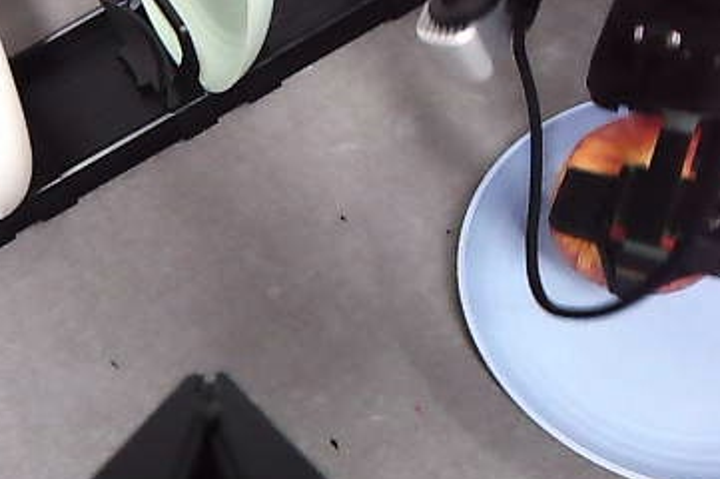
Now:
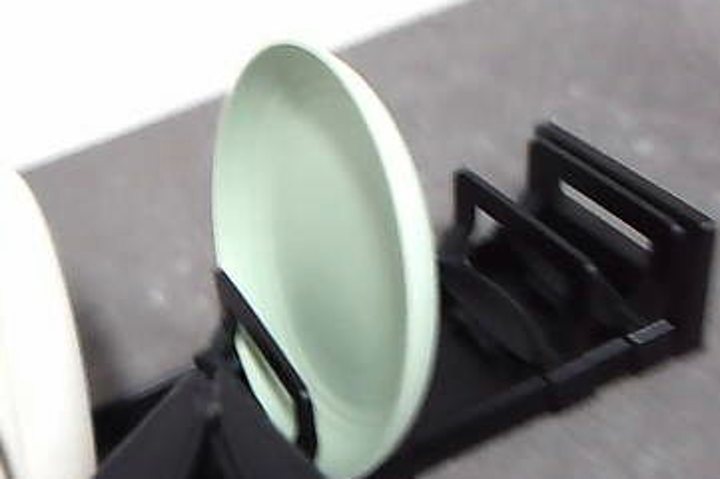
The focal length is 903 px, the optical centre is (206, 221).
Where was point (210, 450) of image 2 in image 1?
on the gripper
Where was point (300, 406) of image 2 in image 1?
[181, 38]
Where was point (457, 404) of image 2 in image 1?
[318, 18]
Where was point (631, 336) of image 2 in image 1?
out of view
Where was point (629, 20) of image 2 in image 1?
out of view
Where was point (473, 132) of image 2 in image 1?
out of view
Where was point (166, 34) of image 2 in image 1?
out of view
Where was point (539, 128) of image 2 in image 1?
out of view
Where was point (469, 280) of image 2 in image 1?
out of view
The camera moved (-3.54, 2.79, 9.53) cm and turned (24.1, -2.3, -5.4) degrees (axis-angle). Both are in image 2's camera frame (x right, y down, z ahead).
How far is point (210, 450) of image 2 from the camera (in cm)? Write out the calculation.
In image 1: it moves with the camera, so can't triangulate
Estimated depth: about 10.8 cm
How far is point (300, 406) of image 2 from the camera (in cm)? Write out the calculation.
In image 1: (181, 38)
Lens distortion: small
Corrected for the turn = (181, 38) rotated by (-24.1, 2.3, 5.4) degrees = (217, 423)
Disparity in x = 217 - 300 = -83 px
Pixels from centre = 217 - 206 = 11 px
Depth = (focal length * move right - pixels from centre * move ahead) / disparity = (903 * (-3.54) - 11 * 9.53) / (-83) = (-3196.62 - 104.83) / (-83) = -3301.45 / (-83) = 39.8 cm
